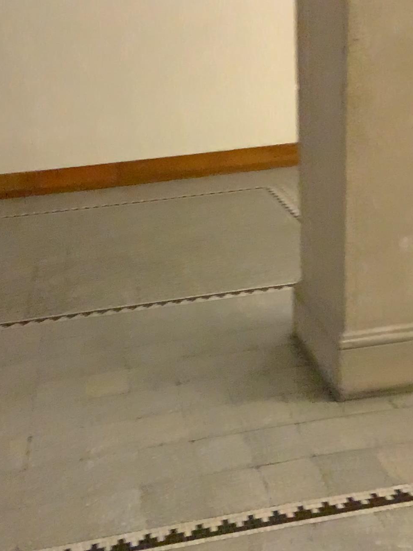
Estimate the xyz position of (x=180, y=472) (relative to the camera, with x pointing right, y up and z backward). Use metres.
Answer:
(-0.09, -0.68, -2.36)

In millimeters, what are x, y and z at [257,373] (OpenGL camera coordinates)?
(217, -421, -2936)

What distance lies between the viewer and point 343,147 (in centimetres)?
236

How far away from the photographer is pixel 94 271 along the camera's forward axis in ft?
13.8

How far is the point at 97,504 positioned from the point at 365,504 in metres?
0.86

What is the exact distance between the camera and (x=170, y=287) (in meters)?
3.87

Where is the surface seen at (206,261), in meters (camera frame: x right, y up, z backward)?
(0.00, 0.09, -4.20)

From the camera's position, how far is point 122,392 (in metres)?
2.87

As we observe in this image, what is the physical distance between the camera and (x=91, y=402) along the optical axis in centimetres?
281

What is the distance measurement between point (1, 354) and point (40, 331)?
0.26 metres

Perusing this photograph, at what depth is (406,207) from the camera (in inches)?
97.6

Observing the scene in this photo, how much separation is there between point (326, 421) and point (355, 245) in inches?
26.3

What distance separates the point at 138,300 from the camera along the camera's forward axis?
3.74m

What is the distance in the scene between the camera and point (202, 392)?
9.28ft

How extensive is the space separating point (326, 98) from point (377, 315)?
0.85 m

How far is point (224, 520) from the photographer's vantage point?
213 cm
